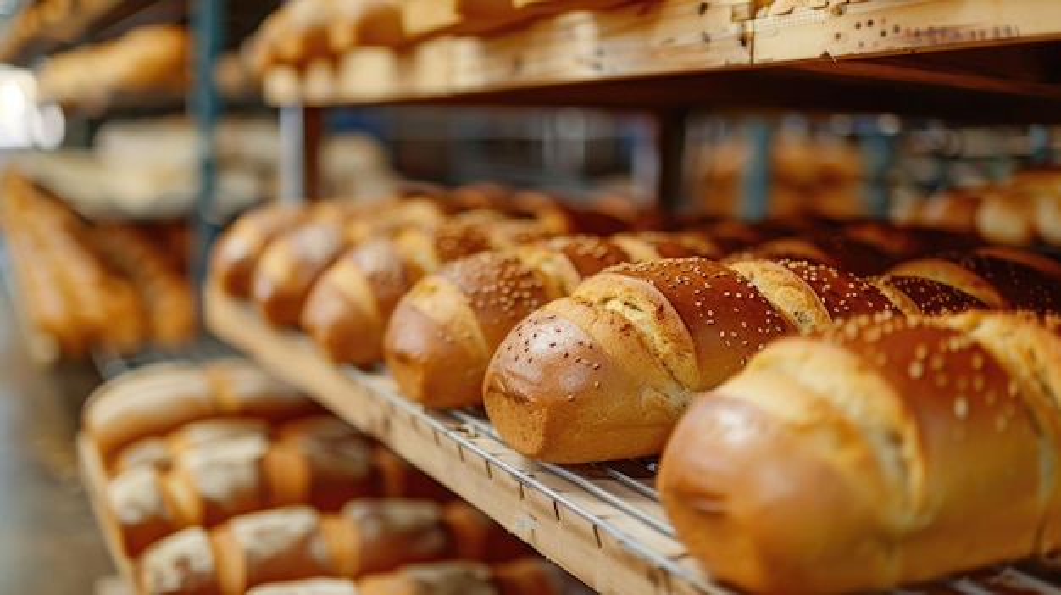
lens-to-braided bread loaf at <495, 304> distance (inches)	39.2
